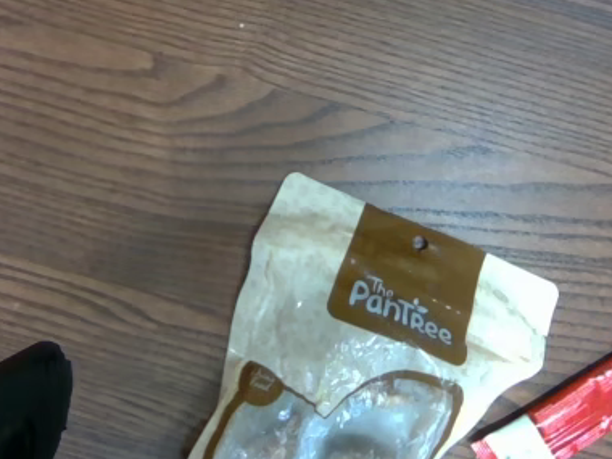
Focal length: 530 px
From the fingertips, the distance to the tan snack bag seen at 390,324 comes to 6 in.
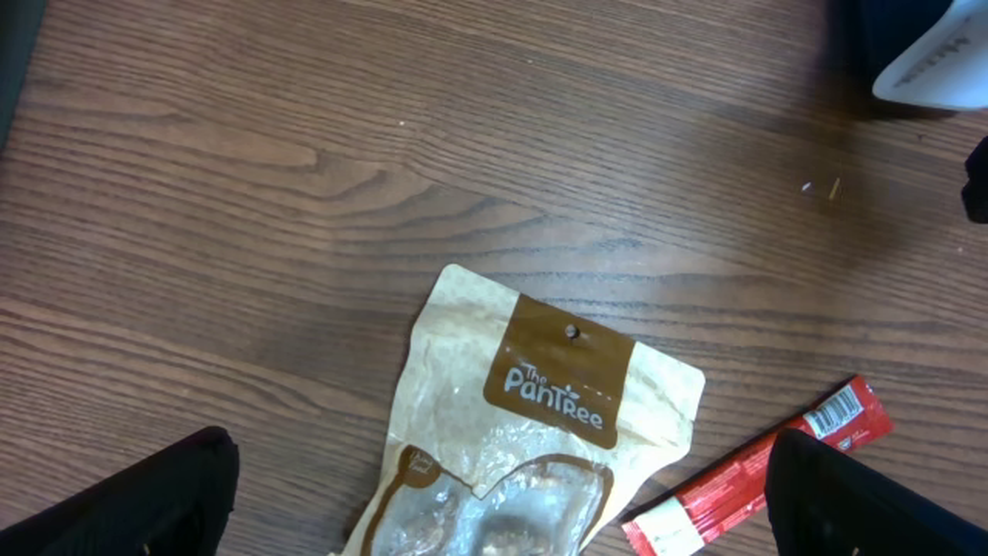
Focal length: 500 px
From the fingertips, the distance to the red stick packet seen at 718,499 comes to 9 in.
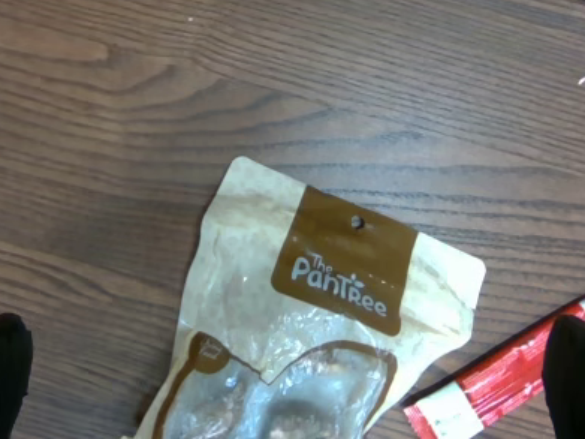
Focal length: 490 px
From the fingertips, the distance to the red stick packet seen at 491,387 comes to 9 in.
